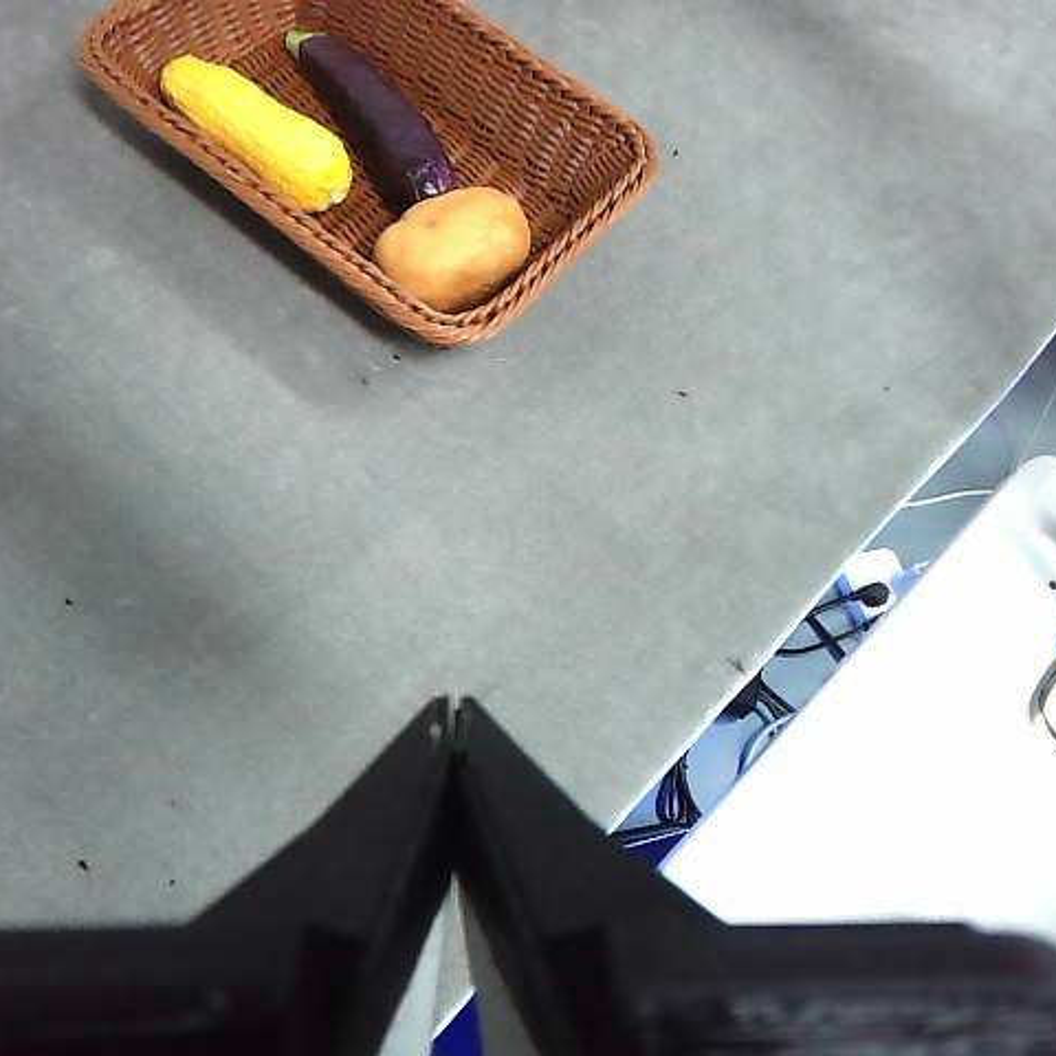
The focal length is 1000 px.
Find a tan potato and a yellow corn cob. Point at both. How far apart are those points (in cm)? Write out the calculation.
Tan potato: at (458, 243), depth ~ 55.1 cm
Yellow corn cob: at (291, 152), depth ~ 54.7 cm
Difference in the image plane ~ 10.3 cm
Depth difference = 55.1 - 54.7 = 0.4 cm
Straight-line distance = sqrt(difference in the image plane**2 + depth difference**2) = sqrt(10.3**2 + 0.4**2) = 10.3 cm
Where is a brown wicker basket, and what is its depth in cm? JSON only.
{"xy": [520, 130], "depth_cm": 61.3}
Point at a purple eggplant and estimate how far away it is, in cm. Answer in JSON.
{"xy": [394, 141], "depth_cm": 58.8}
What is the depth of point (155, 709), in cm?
45.9
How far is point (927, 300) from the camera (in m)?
0.625
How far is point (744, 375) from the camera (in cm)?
58.3
